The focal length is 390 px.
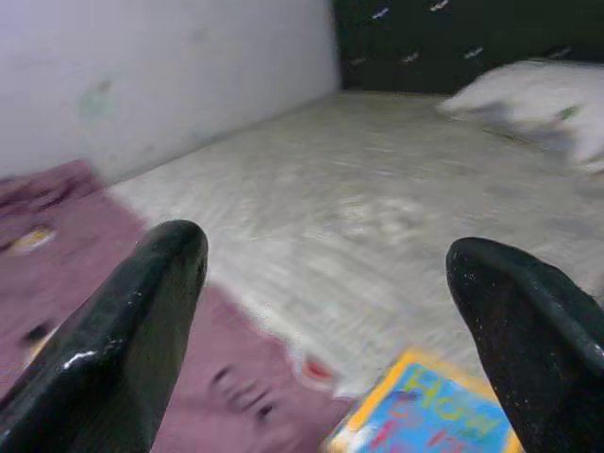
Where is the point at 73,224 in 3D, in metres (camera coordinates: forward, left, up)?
(1.006, 0.604, 0.003)

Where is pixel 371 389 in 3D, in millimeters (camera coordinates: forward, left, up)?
(481, -86, -207)

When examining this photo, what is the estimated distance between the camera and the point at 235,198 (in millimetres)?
1061

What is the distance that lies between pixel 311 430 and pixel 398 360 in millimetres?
158

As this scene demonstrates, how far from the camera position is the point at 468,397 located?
0.46 m

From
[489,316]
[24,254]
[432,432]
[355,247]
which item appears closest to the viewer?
[489,316]

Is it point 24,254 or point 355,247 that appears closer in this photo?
point 355,247

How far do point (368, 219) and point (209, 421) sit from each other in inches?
20.92

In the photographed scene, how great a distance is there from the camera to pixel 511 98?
110.5cm

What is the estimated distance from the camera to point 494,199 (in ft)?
2.75

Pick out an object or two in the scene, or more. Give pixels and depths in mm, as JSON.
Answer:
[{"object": "book", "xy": [433, 415], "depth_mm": 440}]

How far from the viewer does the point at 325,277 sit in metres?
0.70

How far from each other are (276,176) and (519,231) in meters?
0.67

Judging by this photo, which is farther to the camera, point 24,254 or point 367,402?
point 24,254

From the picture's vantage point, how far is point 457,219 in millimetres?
797

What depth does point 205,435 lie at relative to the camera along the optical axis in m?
0.45

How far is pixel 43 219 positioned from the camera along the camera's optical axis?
1053 millimetres

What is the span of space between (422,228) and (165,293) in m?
0.76
